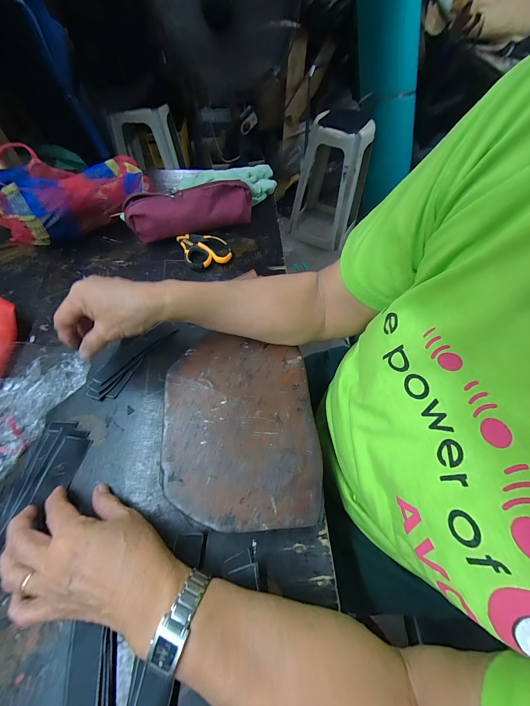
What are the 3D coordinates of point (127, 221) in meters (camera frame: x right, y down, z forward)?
(-0.235, -0.224, 0.457)

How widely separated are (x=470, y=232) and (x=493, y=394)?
0.344 feet

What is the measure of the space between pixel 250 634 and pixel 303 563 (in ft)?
0.270

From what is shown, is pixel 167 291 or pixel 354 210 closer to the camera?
pixel 167 291

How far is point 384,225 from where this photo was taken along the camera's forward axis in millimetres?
240

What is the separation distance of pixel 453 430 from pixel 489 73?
180.0 centimetres

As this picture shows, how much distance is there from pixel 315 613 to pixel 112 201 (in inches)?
24.63

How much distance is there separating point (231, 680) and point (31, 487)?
0.248 meters

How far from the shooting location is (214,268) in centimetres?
46.4

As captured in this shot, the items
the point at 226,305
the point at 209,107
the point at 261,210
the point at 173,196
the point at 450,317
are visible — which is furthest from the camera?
the point at 209,107

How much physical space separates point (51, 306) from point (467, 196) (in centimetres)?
52.6

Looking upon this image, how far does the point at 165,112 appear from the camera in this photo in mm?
1430

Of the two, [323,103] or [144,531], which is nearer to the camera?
[144,531]

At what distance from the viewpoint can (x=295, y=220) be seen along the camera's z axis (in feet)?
5.307

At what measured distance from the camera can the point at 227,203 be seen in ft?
1.590

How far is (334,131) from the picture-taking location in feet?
3.759

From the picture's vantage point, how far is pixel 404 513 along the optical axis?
0.694ft

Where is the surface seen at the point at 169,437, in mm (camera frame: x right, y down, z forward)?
(-106, 95, 299)

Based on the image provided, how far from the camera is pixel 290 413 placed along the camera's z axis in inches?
12.48

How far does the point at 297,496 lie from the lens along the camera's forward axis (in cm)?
27.3

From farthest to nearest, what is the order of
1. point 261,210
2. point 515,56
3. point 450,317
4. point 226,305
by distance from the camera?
1. point 515,56
2. point 261,210
3. point 226,305
4. point 450,317

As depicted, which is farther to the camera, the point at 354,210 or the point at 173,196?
the point at 354,210

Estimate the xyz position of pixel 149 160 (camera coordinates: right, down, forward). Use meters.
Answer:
(-0.806, -1.341, 1.868)
